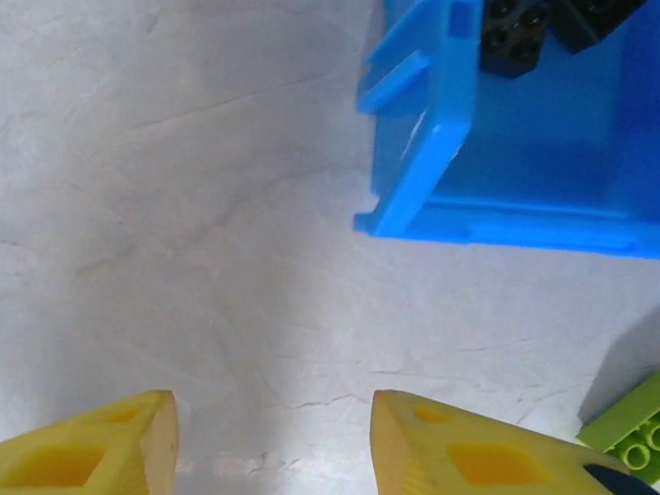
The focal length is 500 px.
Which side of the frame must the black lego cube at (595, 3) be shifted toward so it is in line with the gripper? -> left
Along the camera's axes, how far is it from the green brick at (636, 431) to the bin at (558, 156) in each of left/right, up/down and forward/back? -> left 38 millimeters; up 142 millimeters; forward 4 millimeters
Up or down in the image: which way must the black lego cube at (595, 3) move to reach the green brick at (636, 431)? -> down
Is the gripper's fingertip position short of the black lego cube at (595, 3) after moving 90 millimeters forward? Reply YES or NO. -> YES
